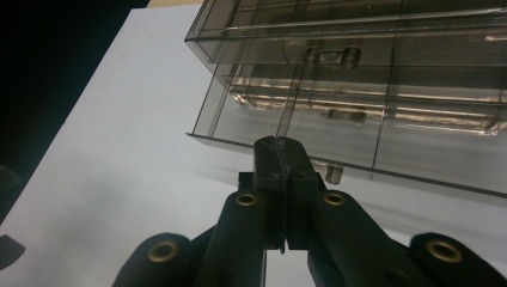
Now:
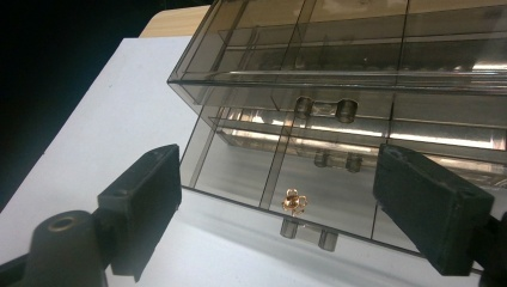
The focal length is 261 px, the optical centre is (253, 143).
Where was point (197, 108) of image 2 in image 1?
[212, 66]
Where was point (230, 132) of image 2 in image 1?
[242, 89]
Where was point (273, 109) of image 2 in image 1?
[283, 63]
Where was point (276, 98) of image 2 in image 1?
[287, 50]
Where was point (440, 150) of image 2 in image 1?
[439, 93]
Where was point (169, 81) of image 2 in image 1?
[186, 40]
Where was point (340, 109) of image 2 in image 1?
[345, 56]
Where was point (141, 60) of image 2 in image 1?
[151, 29]
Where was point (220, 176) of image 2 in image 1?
[233, 133]
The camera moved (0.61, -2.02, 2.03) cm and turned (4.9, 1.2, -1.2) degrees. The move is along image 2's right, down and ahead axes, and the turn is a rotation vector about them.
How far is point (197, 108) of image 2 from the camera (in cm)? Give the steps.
In image 1: (212, 66)
Lens distortion: small
With the camera's turn undone = (212, 66) rotated by (-4.9, -1.2, 1.2) degrees = (209, 89)
Shift in y = 89 − 108 = -19 px
Pixels from centre = 89 − 143 = -54 px
Depth = (focal length × move down − pixels from centre × move ahead) / shift = (261 × (-2.02) − (-54) × 2.03) / (-19) = (-527.22 − (-109.62)) / (-19) = -417.6 / (-19) = 22.0 cm
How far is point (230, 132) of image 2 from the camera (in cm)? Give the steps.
In image 1: (242, 89)
Lens distortion: small
With the camera's turn undone = (242, 89) rotated by (-4.9, -1.2, 1.2) degrees = (238, 112)
Shift in y = 112 − 132 = -20 px
Pixels from centre = 112 − 143 = -31 px
Depth = (focal length × move down − pixels from centre × move ahead) / shift = (261 × (-2.02) − (-31) × 2.03) / (-20) = (-527.22 − (-62.93)) / (-20) = -464.29 / (-20) = 23.2 cm
